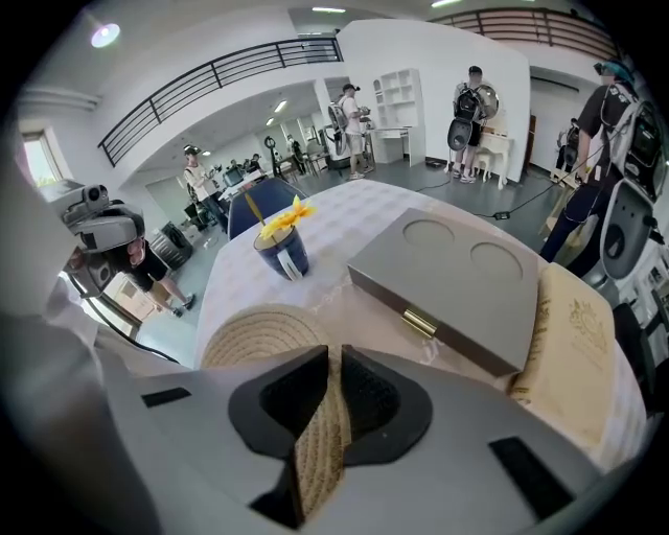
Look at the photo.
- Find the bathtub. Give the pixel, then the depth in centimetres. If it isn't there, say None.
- None
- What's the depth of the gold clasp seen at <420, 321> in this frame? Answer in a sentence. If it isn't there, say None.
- The distance between the camera and the gold clasp seen at <420, 321> comes out to 16.3 centimetres.
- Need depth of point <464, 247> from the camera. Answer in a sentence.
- Measured from the camera, point <464, 247> is 18.9 centimetres away.
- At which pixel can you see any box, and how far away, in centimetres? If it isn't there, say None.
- <460, 277>, 16.3 centimetres
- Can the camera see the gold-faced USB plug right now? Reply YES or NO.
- NO
